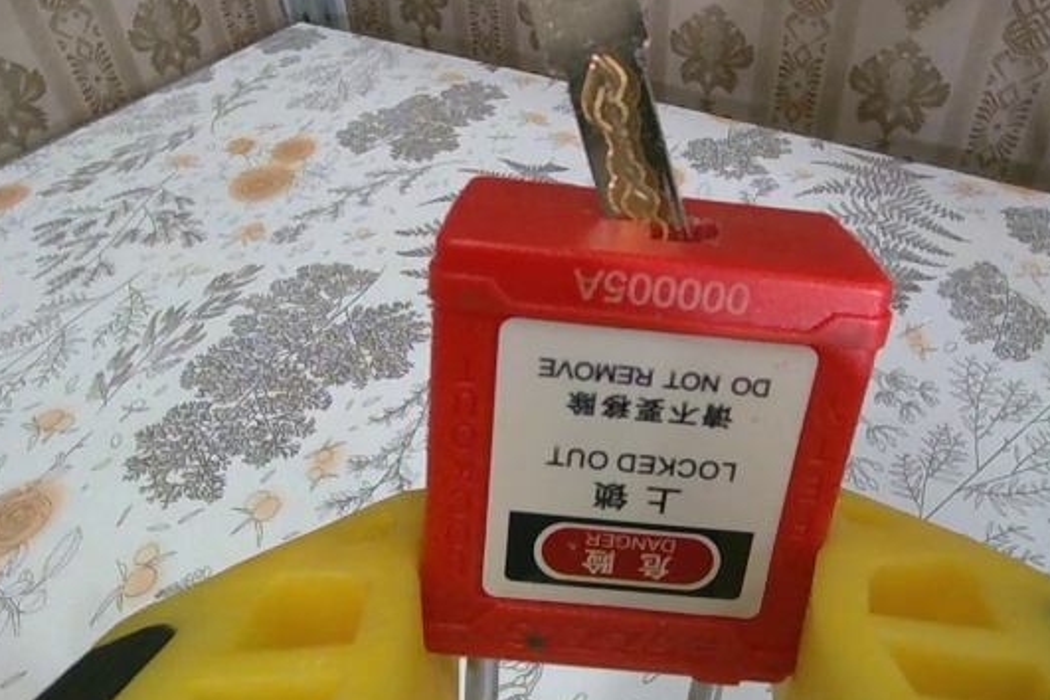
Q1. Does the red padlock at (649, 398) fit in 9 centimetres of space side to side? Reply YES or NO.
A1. YES

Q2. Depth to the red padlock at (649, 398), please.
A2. ~0.07 metres

